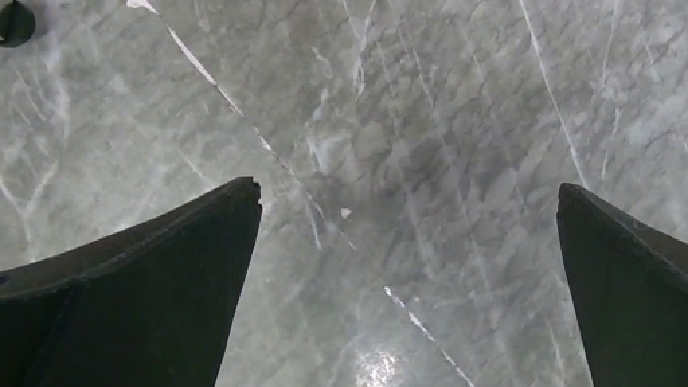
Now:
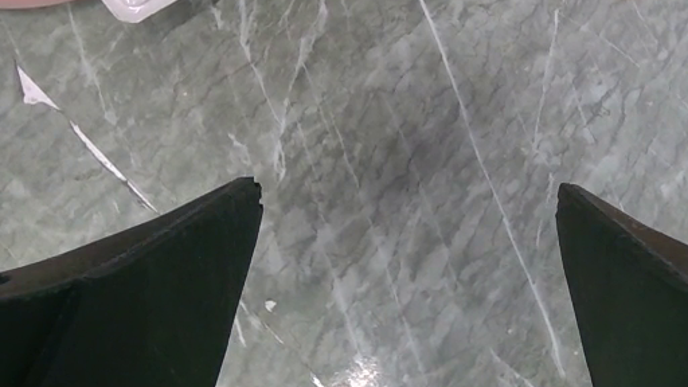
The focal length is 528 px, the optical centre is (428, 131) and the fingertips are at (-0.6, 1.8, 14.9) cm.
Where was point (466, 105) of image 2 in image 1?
[537, 36]
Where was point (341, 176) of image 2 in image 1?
[417, 95]
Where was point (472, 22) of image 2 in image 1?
out of view
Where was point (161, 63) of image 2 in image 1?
out of view
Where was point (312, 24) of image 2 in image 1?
out of view
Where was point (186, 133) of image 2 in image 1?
[272, 44]
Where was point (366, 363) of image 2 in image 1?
[434, 276]
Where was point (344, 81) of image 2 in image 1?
[422, 6]
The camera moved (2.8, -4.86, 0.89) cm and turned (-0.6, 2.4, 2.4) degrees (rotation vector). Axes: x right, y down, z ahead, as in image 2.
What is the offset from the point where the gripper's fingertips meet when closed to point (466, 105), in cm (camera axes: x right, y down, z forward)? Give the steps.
Same point in image 1: (537, 36)
Lens distortion: small
Without the rotation = (537, 36) rotated by (0.6, -2.4, -2.4) degrees = (510, 27)
Disparity in y = 27 − 105 = -78 px
Pixels from centre = 27 − 131 = -104 px
Depth = (focal length × move down − pixels from centre × move ahead) / disparity = (528 × (-4.86) − (-104) × 0.89) / (-78) = (-2566.08 − (-92.56)) / (-78) = -2473.52 / (-78) = 31.7 cm
Right of the camera = (x − centre x) × depth / focal length = (466 − 428) × 31.7 / 528 = 2.3 cm
Down from the camera = (y − centre y) × depth / focal length = (105 − 131) × 31.7 / 528 = -1.6 cm
Offset = (right, down, depth) − fingertips = (2.3, -1.6, 31.7) − (-0.6, 1.8, 14.9) = (2.9, -3.4, 16.8) cm
Between the fingers? no
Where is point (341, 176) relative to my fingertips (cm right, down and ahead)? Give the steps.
Same point in image 1: (417, 95)
Lens distortion: small
Without the rotation = (417, 95) rotated by (0.6, -2.4, -2.4) degrees = (393, 90)
Disparity in y = 90 − 176 = -86 px
Pixels from centre = 90 − 131 = -41 px
Depth = (focal length × move down − pixels from centre × move ahead) / disparity = (528 × (-4.86) − (-41) × 0.89) / (-86) = (-2566.08 − (-36.49)) / (-86) = -2529.59 / (-86) = 29.4 cm
Right of the camera = (x − centre x) × depth / focal length = (341 − 428) × 29.4 / 528 = -4.8 cm
Down from the camera = (y − centre y) × depth / focal length = (176 − 131) × 29.4 / 528 = 2.5 cm
Offset = (right, down, depth) − fingertips = (-4.8, 2.5, 29.4) − (-0.6, 1.8, 14.9) = (-4.2, 0.7, 14.5) cm
Between the fingers? no
